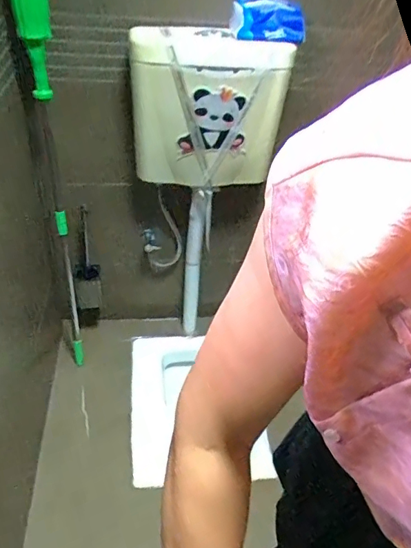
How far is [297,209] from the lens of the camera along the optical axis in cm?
25.5

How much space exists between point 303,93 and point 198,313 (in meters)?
0.921

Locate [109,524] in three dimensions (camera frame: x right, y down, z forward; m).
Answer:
(-0.301, 0.790, 1.447)

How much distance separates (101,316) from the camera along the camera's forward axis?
1.671m

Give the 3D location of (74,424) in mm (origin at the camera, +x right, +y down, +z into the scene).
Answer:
(-429, 493, 1495)

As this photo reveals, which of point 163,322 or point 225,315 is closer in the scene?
point 225,315

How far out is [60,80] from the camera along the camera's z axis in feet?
3.417

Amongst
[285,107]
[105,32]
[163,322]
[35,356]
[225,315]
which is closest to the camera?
[225,315]

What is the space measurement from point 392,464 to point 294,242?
15.3 cm

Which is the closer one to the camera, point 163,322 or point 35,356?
point 35,356

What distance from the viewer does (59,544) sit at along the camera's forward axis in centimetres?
135.6

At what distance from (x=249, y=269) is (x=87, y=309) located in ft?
4.543

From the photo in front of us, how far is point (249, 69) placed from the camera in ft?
3.447

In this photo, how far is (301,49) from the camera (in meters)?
1.063

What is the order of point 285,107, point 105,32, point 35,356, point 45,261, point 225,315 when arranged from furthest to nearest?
point 35,356 → point 45,261 → point 285,107 → point 105,32 → point 225,315

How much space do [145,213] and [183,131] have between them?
313mm

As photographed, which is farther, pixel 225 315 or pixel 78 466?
pixel 78 466

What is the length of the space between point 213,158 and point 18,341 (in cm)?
87.2

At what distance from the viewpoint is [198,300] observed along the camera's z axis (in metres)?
1.735

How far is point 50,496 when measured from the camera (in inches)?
54.29

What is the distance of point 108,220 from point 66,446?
72.6 centimetres

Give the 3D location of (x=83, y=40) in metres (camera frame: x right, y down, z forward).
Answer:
(-0.242, -0.464, 0.905)

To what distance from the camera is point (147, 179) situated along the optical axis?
125.4 cm
